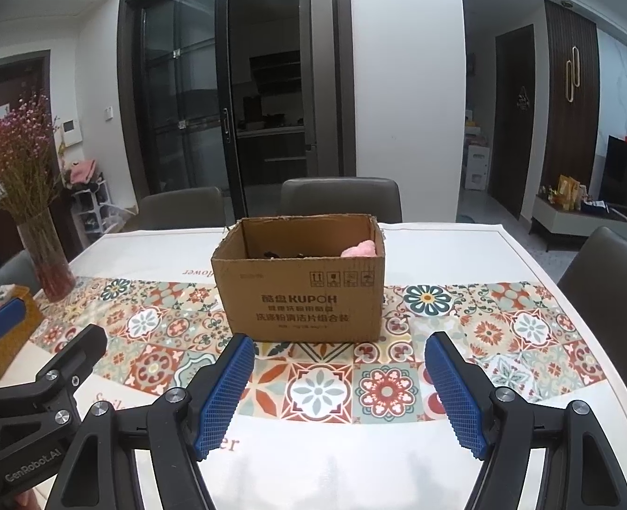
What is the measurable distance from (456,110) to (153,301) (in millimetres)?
1555

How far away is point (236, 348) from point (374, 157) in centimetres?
151.9

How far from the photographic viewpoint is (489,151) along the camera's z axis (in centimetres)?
301.6

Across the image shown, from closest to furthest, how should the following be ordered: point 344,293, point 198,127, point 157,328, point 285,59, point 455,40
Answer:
point 344,293
point 157,328
point 455,40
point 198,127
point 285,59

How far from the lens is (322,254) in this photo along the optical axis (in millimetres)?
515

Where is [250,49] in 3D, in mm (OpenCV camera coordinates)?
(-866, -2601, 2941)

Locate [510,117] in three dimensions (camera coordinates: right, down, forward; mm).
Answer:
(2192, -1593, 2430)

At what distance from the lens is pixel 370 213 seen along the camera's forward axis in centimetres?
83.1

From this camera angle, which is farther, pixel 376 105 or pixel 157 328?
pixel 376 105

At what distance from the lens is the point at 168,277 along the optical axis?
2.117ft

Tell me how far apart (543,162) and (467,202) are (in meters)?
1.12

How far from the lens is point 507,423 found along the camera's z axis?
5.7cm

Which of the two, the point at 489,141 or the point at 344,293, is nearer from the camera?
the point at 344,293

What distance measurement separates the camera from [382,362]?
389 millimetres

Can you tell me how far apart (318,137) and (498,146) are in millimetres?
2577

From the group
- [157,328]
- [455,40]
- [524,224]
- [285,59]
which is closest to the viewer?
[157,328]

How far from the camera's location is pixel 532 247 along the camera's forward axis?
1962mm

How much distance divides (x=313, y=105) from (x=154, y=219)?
46.42 inches

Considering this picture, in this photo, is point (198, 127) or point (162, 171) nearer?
point (198, 127)

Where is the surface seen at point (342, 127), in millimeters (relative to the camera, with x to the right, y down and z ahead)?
(142, -681, 1431)

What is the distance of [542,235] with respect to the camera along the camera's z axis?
199.5 centimetres

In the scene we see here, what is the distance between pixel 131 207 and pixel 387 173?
6.035ft

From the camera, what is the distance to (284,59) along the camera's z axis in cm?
299.1
